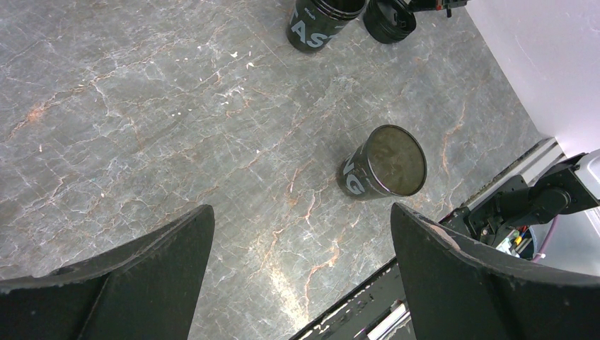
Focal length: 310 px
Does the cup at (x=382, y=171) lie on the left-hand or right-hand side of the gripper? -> Right.
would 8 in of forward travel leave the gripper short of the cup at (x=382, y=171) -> No.
